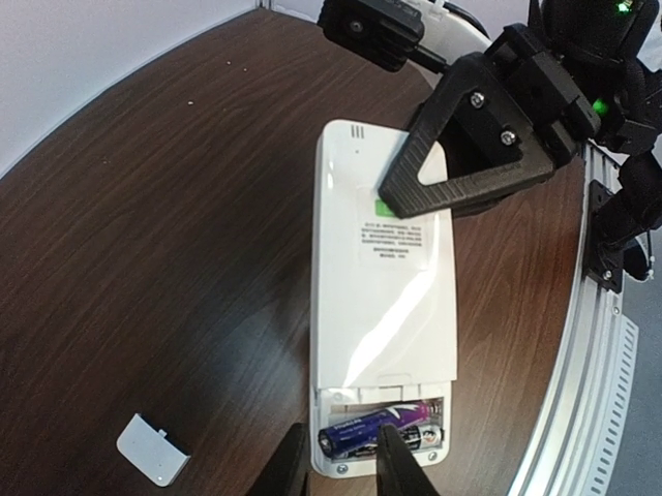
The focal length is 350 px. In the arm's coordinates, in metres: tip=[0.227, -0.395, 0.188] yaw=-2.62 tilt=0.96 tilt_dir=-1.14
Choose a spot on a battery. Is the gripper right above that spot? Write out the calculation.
Battery: at (348, 436)
Where the gripper would land: (337, 439)
Offset right in the image ≈ 0.003 m
Offset up in the image ≈ 0.002 m
Image right, in the arm's axes = (cos(yaw), sin(yaw)) = (cos(-2.62), sin(-2.62)) = (-0.867, -0.498)
Image up, in the arm's axes = (-sin(yaw), cos(yaw)) = (0.498, -0.867)
Move = offset right × image right + offset up × image up = 0.003 × (-0.867, -0.498) + 0.002 × (0.498, -0.867) = (-0.002, -0.003) m
Target = tip + move = (0.227, -0.395) + (-0.002, -0.003) = (0.225, -0.398) m
Distance to move = √((-0.002)² + (-0.003)²) = 0.004 m
Lined up (within 0.02 m)? 0.004 < 0.02, so yes
